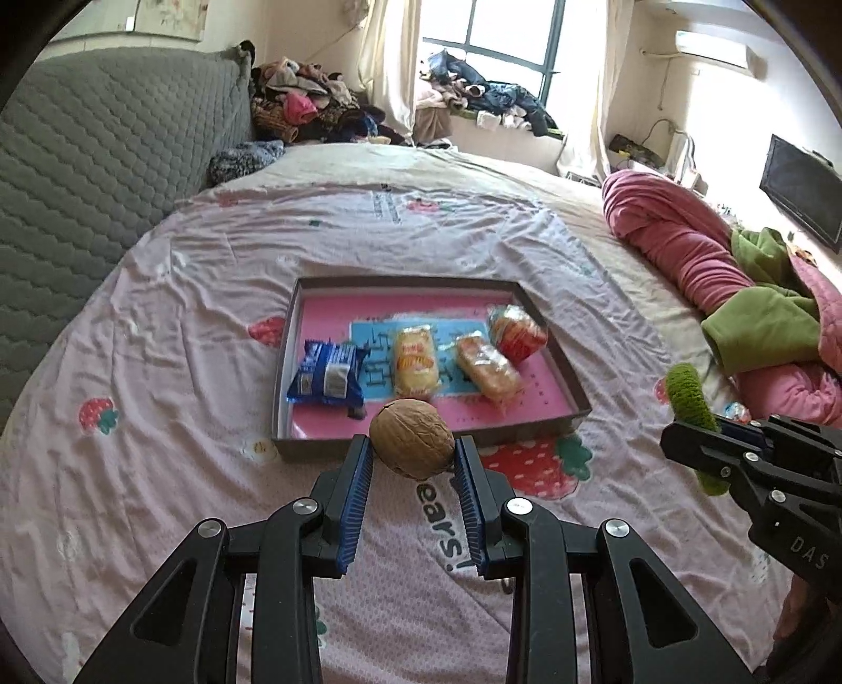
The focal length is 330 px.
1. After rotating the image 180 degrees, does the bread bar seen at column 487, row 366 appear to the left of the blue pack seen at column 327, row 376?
yes
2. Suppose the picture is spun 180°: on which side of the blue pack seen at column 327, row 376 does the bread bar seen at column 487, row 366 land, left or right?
left
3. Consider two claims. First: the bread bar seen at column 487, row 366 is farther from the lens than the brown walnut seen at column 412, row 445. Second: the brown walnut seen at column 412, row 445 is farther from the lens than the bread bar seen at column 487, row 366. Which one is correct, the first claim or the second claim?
the first claim
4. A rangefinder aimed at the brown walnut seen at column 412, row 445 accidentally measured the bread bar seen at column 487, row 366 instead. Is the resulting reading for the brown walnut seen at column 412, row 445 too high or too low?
too high
